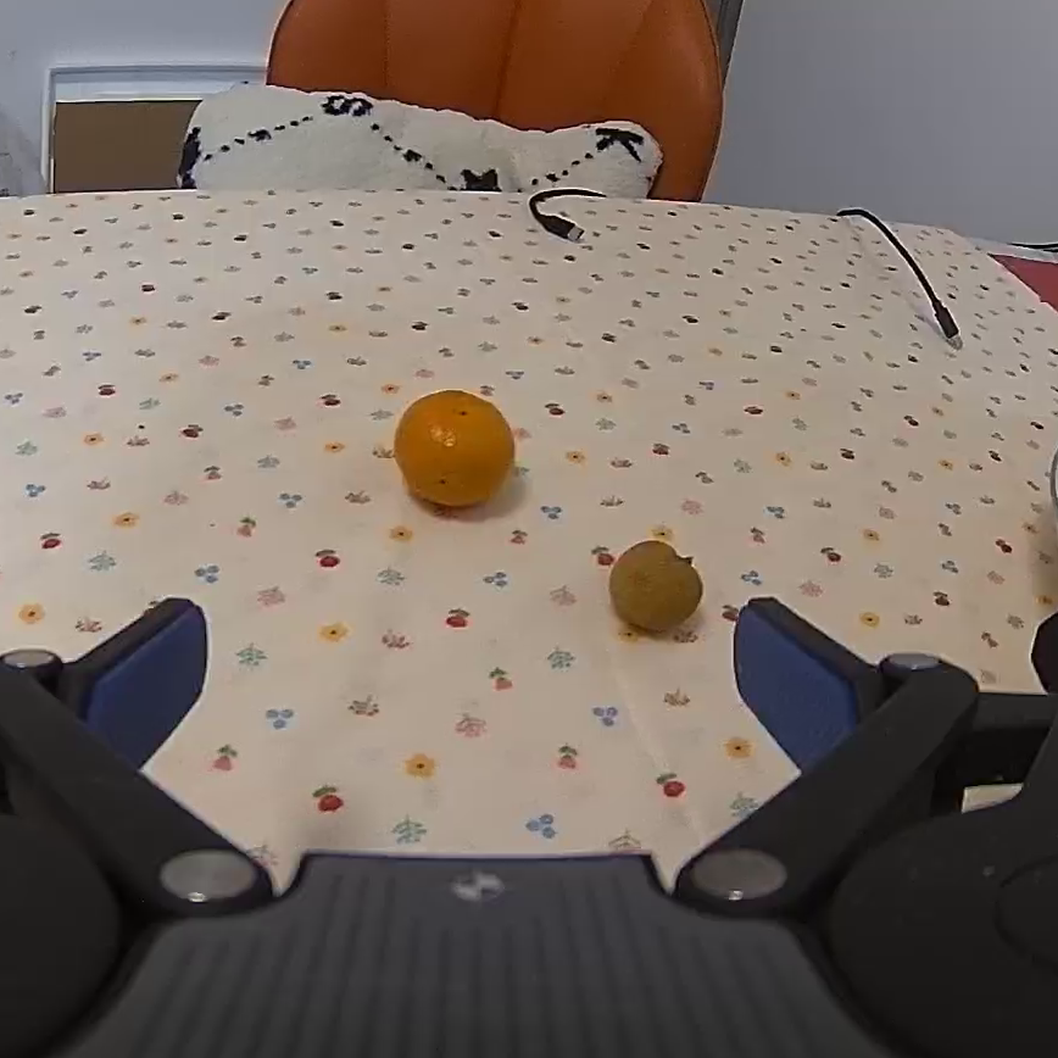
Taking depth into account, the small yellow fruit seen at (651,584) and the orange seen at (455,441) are 77 millimetres apart.
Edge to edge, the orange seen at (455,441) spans 39 millimetres.
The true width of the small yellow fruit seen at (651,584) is 27 millimetres.
